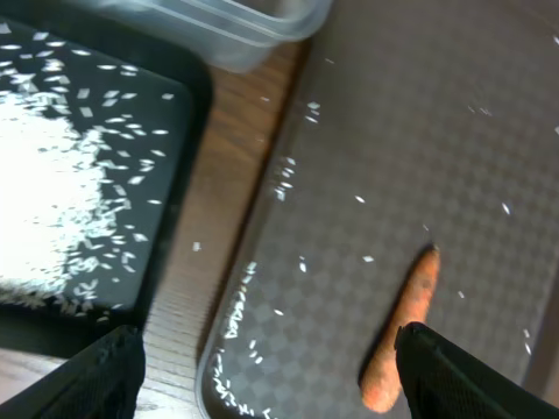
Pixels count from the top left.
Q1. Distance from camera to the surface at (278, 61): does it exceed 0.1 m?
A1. yep

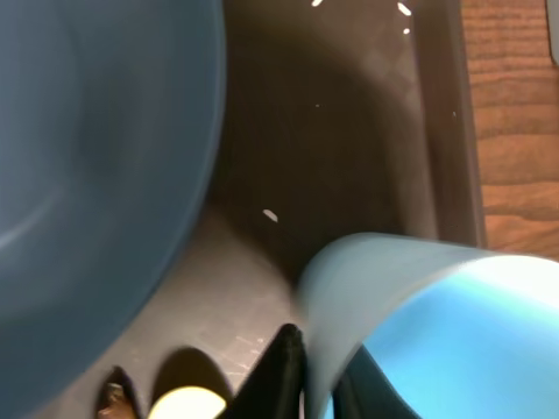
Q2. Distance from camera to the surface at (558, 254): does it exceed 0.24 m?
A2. nope

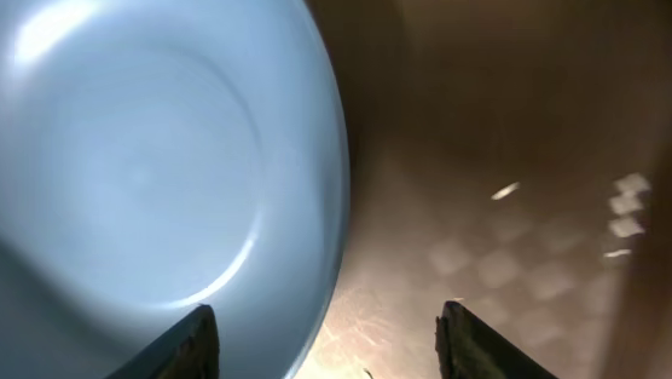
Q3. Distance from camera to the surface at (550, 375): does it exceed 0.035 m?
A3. yep

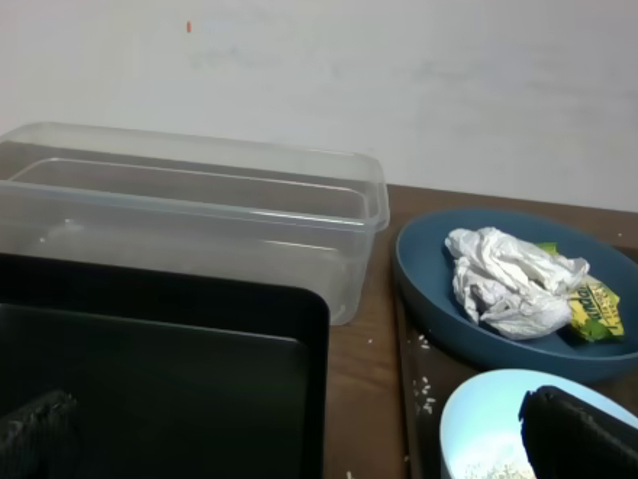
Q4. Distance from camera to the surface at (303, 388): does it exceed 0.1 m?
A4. yep

